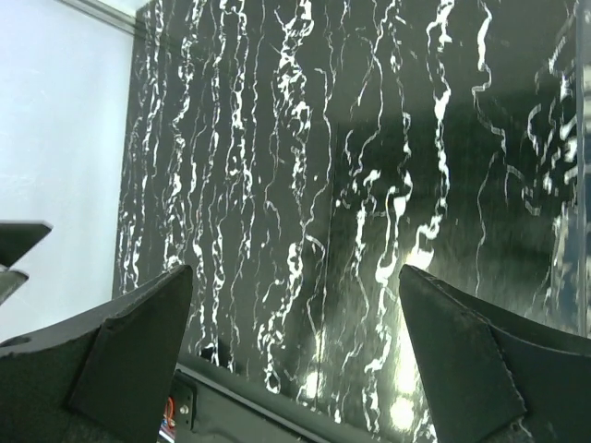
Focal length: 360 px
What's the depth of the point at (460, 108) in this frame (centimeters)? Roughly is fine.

35 centimeters

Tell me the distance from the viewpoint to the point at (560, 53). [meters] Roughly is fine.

0.30 meters

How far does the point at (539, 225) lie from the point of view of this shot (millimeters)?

306 millimeters

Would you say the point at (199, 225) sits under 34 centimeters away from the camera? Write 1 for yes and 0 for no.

0

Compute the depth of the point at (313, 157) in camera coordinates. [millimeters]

468 millimeters

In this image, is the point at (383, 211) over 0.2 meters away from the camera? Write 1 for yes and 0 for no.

1

